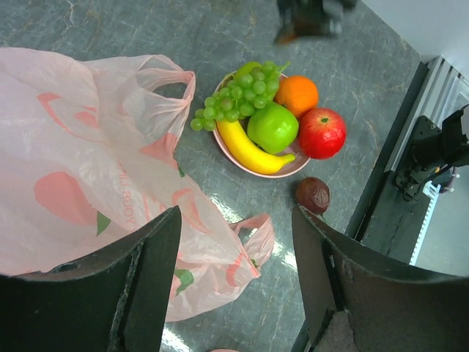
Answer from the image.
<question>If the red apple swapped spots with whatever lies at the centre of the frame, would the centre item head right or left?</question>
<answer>right</answer>
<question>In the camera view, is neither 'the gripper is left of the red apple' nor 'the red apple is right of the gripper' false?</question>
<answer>yes</answer>
